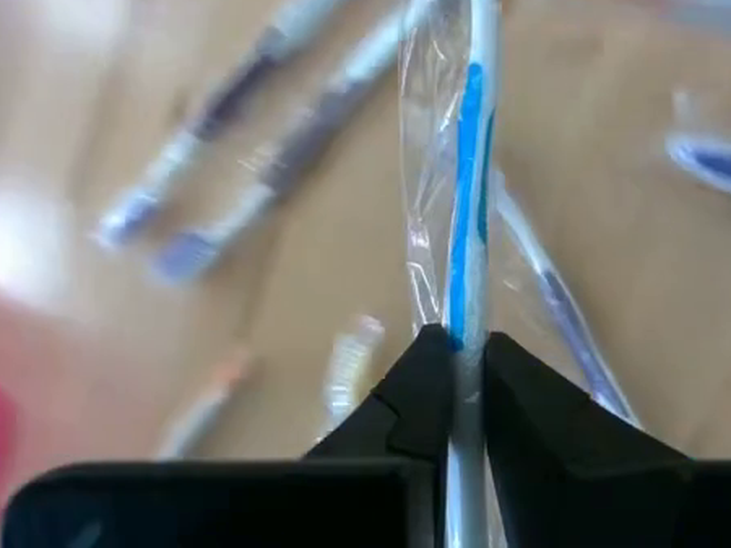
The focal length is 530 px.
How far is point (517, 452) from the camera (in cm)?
7.5
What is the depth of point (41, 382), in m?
0.28
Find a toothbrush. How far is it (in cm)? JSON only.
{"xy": [195, 247], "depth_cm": 24.8}
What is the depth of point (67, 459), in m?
0.28
